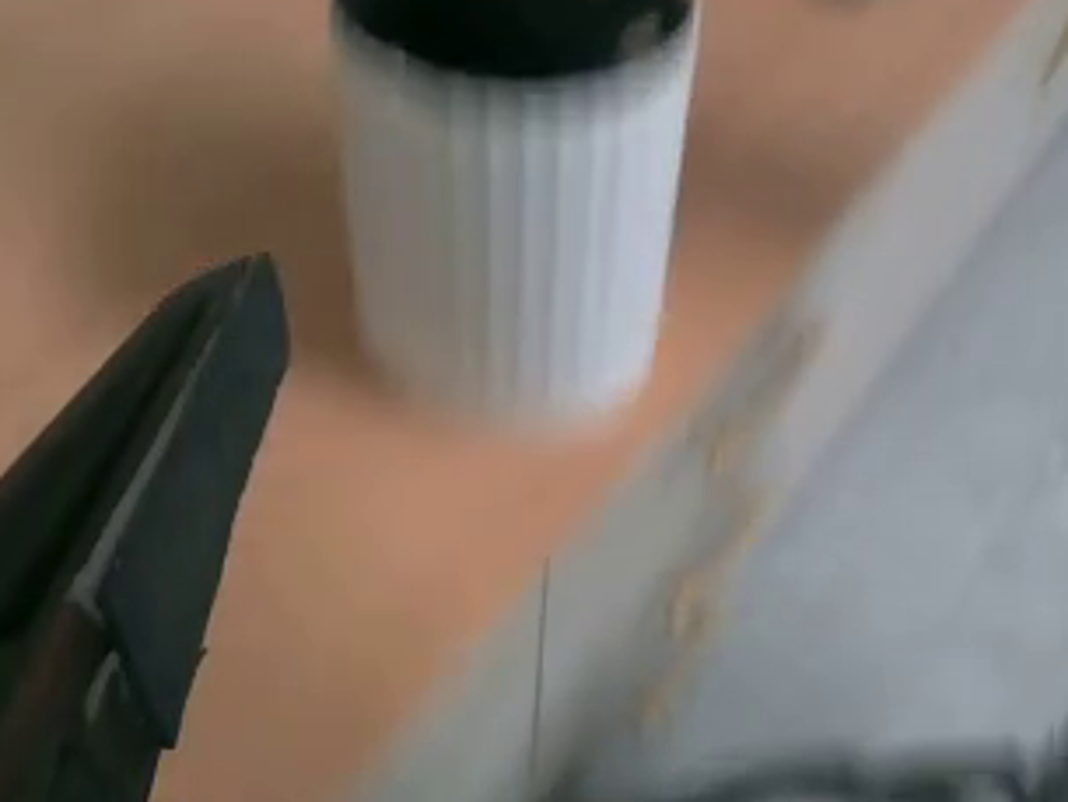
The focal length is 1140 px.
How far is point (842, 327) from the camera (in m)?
0.847
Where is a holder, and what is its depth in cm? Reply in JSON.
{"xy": [512, 152], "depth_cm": 38.6}
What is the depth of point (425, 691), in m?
0.459
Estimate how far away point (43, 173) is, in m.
0.647
